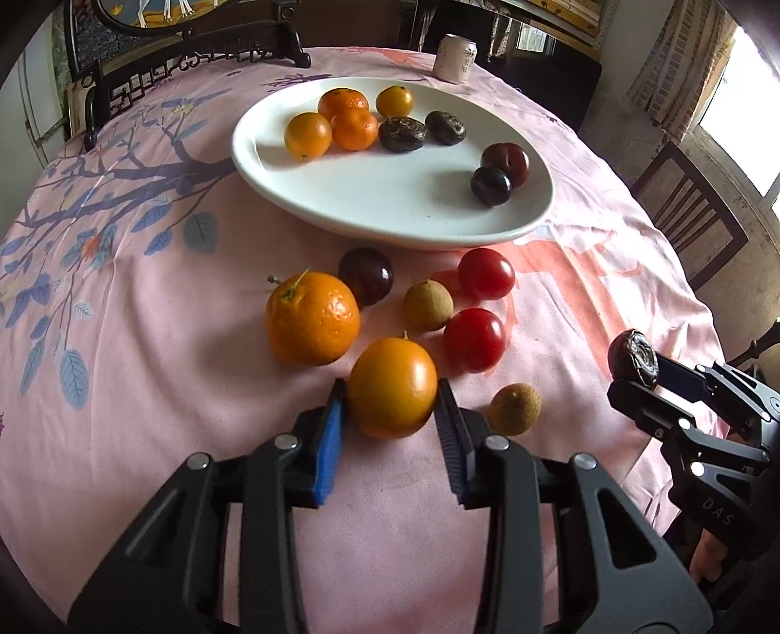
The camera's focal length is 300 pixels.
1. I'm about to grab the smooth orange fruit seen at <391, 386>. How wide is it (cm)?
My estimate is 3.4 centimetres.
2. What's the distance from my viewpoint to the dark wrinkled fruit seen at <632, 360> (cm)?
It's about 11.4 centimetres away.
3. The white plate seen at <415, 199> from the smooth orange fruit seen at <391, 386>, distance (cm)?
I'd say 14.0 centimetres.
